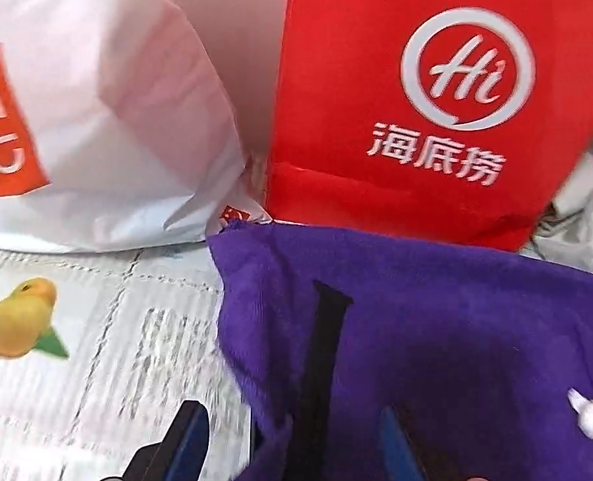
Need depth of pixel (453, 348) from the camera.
approx. 25.8 centimeters
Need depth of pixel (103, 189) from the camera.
approx. 21.0 centimeters
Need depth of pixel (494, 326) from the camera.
approx. 27.7 centimeters
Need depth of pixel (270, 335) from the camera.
approx. 21.7 centimeters
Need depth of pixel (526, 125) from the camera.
approx. 23.7 centimeters
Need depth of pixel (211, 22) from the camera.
approx. 30.1 centimeters
